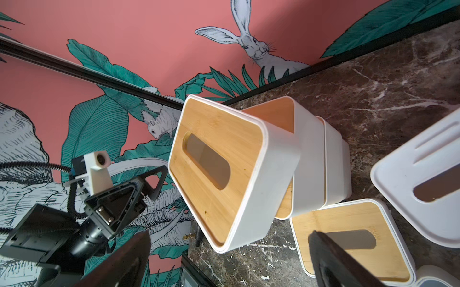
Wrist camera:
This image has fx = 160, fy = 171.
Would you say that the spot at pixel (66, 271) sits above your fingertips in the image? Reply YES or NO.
NO.
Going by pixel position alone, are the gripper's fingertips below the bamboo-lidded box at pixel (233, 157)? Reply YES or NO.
YES.
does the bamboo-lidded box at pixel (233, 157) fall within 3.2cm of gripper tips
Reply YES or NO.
NO.
